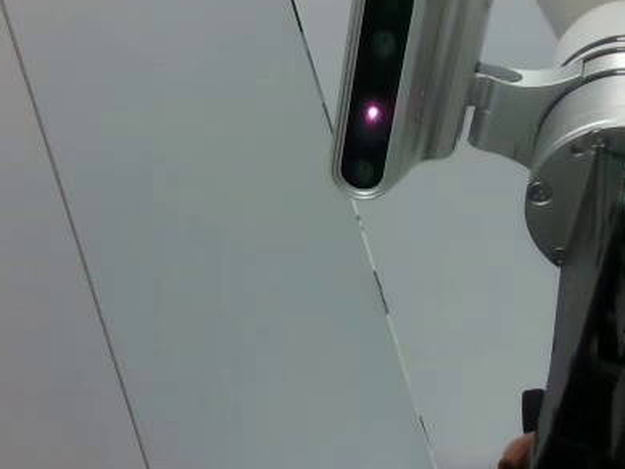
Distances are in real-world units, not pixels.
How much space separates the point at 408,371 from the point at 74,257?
45.7 cm

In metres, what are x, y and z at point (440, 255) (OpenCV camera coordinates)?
(0.120, 0.020, 0.931)

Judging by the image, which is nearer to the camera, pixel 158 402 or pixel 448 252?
pixel 158 402

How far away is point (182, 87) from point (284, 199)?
5.70 inches

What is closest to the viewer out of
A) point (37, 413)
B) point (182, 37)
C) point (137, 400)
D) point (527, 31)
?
point (37, 413)

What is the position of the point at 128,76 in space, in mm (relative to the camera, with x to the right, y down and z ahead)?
(-129, -111, 682)

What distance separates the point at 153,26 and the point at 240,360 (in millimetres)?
256

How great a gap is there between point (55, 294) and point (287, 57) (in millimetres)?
416

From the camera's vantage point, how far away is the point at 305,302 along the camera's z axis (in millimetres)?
824

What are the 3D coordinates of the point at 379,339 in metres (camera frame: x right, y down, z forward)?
(0.063, 0.099, 0.931)

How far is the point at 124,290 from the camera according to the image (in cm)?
62.1

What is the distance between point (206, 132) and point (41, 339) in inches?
10.22

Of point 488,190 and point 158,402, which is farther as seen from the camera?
point 488,190

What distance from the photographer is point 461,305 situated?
930 millimetres

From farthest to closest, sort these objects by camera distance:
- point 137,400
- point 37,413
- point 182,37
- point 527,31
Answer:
point 527,31 > point 182,37 > point 137,400 > point 37,413

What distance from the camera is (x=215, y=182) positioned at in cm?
74.7

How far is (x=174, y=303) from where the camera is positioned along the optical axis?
0.66 metres

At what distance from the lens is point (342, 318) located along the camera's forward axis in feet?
2.88

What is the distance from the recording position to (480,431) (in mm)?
939

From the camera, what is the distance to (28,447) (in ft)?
1.71

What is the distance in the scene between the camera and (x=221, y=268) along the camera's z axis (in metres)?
0.73

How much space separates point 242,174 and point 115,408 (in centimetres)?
25.9

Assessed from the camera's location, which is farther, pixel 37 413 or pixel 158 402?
pixel 158 402
